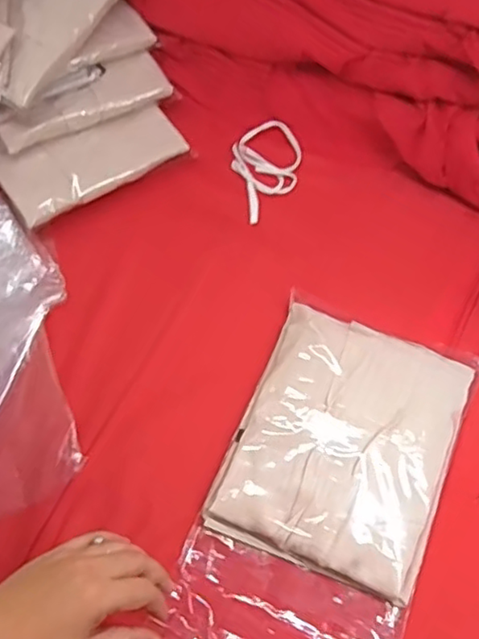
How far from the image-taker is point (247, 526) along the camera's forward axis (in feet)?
1.877

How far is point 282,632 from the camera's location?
0.549m

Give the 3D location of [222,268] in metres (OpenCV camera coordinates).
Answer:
(-0.019, -0.056, 0.726)

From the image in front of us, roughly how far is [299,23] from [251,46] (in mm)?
68

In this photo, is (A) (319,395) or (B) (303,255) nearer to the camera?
(A) (319,395)

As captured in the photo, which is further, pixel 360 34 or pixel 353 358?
pixel 360 34

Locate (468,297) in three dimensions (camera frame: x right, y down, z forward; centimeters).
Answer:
(26.3, -2.3, 71.2)

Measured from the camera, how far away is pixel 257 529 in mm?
569

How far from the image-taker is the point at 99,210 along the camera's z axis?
731 mm

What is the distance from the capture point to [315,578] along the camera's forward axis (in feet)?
1.847

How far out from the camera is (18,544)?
1.889 ft

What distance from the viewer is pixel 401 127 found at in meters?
0.735

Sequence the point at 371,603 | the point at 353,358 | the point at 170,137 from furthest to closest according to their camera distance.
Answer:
the point at 170,137
the point at 353,358
the point at 371,603

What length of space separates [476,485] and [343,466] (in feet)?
0.485

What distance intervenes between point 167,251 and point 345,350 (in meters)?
0.240

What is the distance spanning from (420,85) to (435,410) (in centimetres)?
34.9

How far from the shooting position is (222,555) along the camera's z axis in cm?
57.7

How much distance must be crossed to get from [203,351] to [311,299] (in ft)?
0.448

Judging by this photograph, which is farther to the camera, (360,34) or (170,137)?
(170,137)

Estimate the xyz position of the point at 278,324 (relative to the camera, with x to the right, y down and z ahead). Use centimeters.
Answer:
(4.3, 0.7, 69.1)

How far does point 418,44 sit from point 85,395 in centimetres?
49.5

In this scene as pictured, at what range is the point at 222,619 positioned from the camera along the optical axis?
55.5 centimetres

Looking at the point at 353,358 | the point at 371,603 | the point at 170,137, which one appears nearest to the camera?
the point at 371,603
